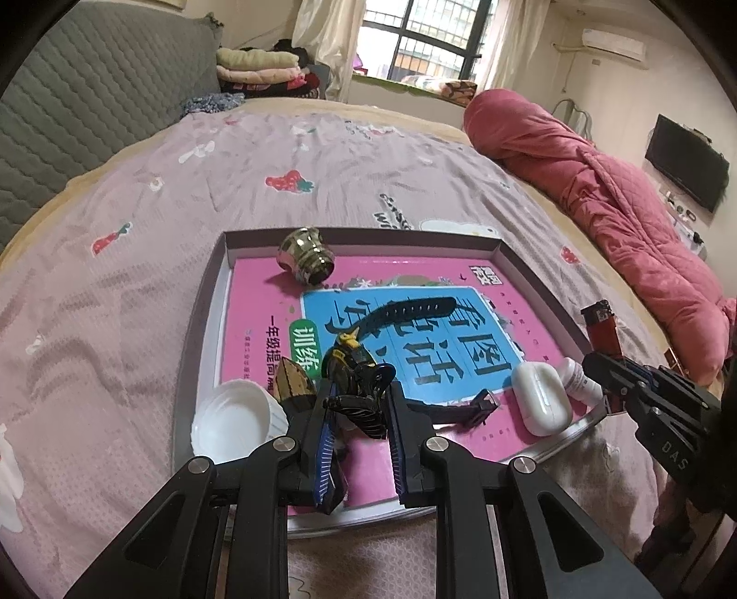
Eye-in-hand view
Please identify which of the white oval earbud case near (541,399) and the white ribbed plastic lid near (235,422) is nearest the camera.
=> white ribbed plastic lid
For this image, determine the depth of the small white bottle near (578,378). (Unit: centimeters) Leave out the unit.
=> 17.3
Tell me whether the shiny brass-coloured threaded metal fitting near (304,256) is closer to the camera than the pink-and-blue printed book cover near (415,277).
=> yes
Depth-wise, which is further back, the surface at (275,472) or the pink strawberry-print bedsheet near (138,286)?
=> pink strawberry-print bedsheet near (138,286)
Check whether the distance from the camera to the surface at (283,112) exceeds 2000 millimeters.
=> no
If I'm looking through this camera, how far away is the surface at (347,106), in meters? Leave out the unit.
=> 1.170
